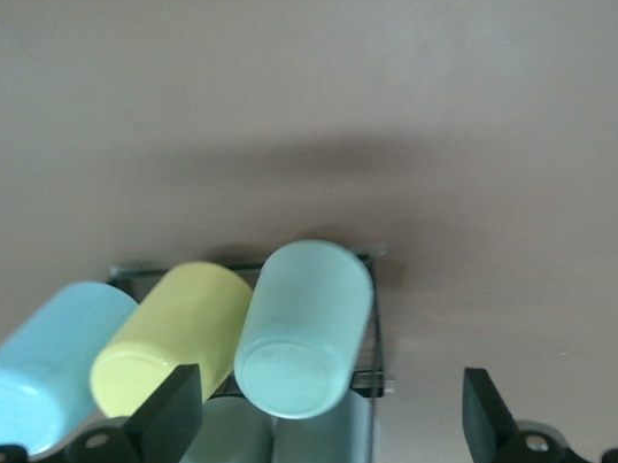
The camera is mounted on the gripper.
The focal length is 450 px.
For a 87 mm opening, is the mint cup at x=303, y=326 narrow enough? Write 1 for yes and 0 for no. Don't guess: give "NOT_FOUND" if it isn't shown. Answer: 1
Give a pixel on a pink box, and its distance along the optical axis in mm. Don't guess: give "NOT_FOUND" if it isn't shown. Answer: NOT_FOUND
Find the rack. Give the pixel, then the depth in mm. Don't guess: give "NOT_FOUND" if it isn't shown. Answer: x=375, y=380, 387 mm
